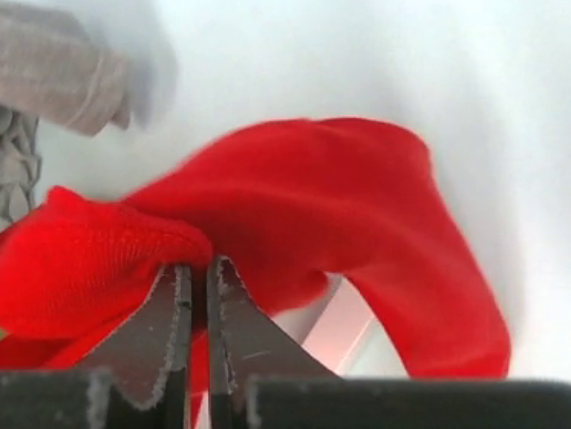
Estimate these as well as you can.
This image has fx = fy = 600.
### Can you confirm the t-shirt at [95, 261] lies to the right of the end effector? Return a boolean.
false

